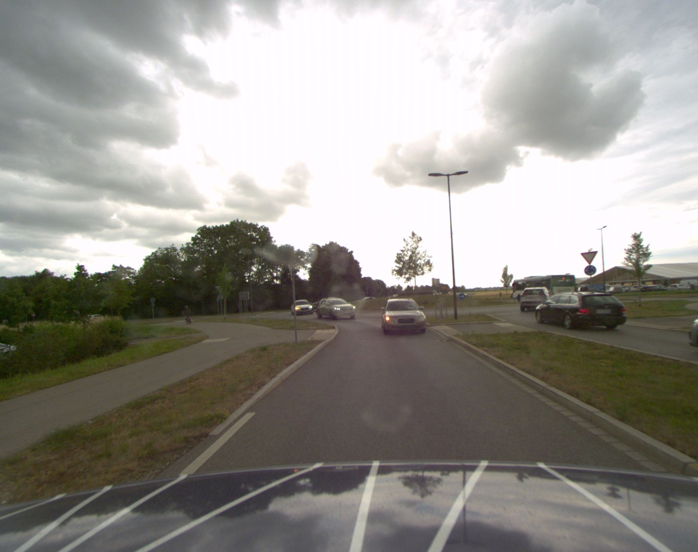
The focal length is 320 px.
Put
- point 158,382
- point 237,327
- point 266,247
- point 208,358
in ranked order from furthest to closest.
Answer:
point 266,247
point 237,327
point 208,358
point 158,382

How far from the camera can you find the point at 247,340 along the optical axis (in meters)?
13.9

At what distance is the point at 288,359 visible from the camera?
8.68 m

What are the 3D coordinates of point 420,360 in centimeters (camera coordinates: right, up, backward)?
(185, -218, -797)

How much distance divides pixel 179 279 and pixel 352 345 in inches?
2660

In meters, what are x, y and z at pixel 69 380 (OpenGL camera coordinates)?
(-6.69, -2.55, -8.18)

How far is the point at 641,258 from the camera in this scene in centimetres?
2156

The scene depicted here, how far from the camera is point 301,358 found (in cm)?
842

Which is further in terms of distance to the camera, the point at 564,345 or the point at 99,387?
the point at 564,345

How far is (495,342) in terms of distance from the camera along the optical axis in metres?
10.1

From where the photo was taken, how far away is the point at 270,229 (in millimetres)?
61497

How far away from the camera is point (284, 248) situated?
65882mm

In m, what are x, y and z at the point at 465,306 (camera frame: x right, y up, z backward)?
(11.02, -2.87, -28.99)

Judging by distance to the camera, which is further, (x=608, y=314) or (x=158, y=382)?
(x=608, y=314)

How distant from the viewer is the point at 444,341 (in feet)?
37.4

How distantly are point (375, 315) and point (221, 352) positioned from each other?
1523 centimetres

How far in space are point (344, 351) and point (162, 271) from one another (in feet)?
219

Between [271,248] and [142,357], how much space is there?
4834 centimetres

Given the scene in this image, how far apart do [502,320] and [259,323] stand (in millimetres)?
16442

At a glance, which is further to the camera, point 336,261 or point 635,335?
point 336,261

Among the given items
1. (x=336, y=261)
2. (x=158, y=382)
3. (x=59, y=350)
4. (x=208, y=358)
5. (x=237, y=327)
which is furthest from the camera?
(x=336, y=261)

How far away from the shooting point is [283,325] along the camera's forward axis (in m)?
20.4

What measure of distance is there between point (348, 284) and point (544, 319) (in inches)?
2467
